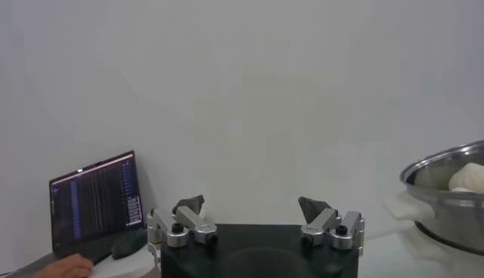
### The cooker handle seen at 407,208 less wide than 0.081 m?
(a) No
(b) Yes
(b) Yes

